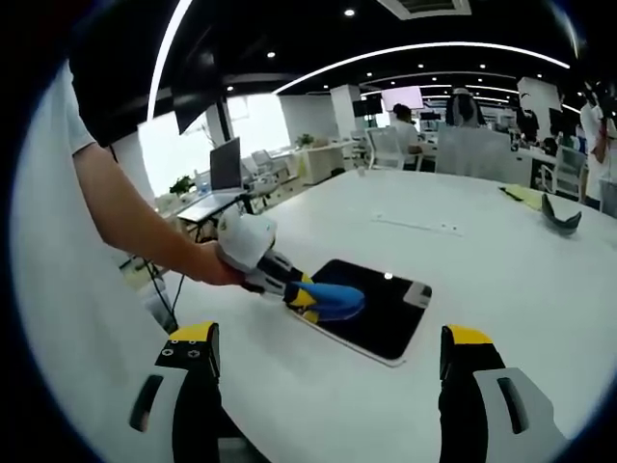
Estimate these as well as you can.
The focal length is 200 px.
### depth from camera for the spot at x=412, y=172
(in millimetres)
1002 millimetres, roughly.

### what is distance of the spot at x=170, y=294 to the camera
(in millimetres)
It's about 445 millimetres away.

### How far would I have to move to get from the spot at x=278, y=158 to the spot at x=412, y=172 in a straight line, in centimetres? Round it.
Somewhere around 385 centimetres.

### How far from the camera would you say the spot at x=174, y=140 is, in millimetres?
The depth is 3045 millimetres.

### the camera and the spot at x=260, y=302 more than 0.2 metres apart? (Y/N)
Y

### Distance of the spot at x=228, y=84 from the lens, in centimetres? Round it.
I'd say 326 centimetres.

